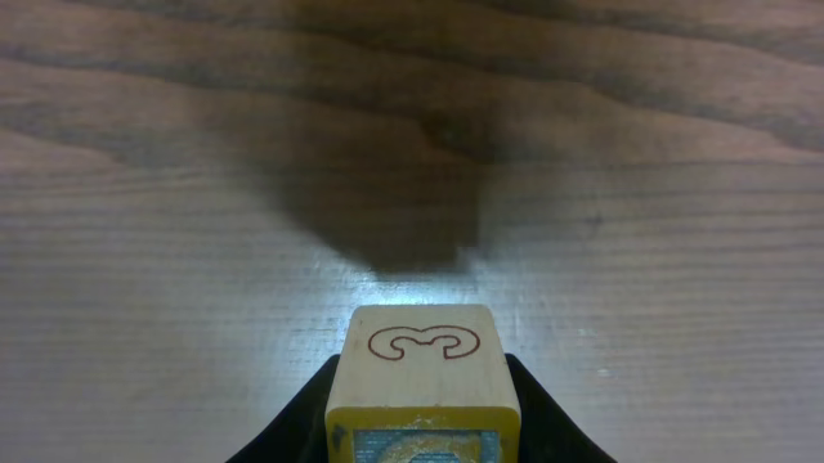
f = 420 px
the block fingertip range: 3 cm
